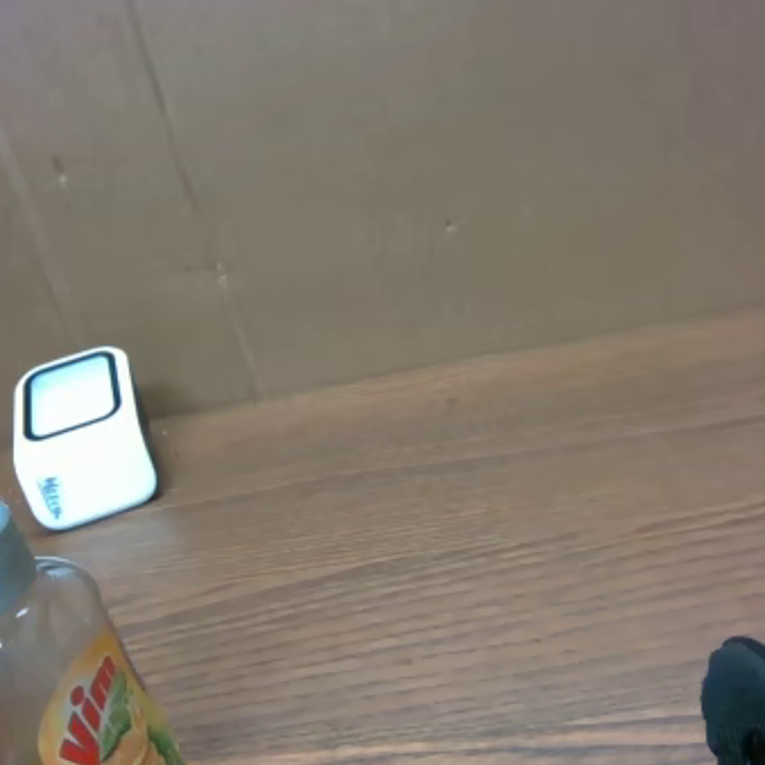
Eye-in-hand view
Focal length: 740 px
Input: How much space is there between your fingertips and the bottle? Tell me briefly.
Output: The bottle is 16.7 cm away.
